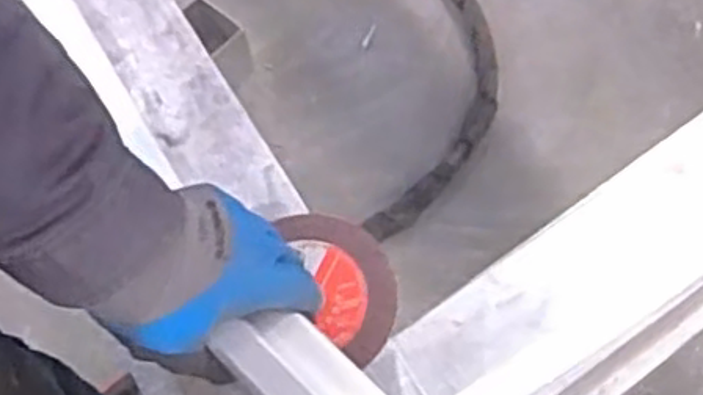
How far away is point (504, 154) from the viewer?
4.761ft

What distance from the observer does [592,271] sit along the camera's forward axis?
26.84 inches

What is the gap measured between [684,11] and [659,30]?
0.06m

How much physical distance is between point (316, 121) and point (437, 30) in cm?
25.7

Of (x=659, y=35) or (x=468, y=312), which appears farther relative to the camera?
(x=659, y=35)

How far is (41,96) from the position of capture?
0.49 m

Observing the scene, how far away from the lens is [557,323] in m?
0.66

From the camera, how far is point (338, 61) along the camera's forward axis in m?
1.52

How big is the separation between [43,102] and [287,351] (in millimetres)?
181

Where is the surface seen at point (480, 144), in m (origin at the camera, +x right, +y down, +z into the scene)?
(0.200, -0.081, 1.450)

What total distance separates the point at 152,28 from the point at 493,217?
758 mm

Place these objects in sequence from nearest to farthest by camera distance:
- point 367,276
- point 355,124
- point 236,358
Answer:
point 236,358
point 367,276
point 355,124

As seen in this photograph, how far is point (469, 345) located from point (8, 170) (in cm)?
33.5

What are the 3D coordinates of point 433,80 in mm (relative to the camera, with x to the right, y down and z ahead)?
(130, -184, 1489)

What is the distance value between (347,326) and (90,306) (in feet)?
0.58

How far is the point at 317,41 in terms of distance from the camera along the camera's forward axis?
1.54 m

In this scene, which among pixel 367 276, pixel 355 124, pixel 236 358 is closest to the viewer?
pixel 236 358

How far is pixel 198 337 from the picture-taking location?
1.722ft

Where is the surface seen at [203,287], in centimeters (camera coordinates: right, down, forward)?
(-7.8, 4.8, 51.3)

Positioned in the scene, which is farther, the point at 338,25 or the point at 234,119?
the point at 338,25

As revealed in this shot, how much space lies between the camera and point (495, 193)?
141.2cm

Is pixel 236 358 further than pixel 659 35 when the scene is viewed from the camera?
No

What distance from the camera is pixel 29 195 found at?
18.08 inches
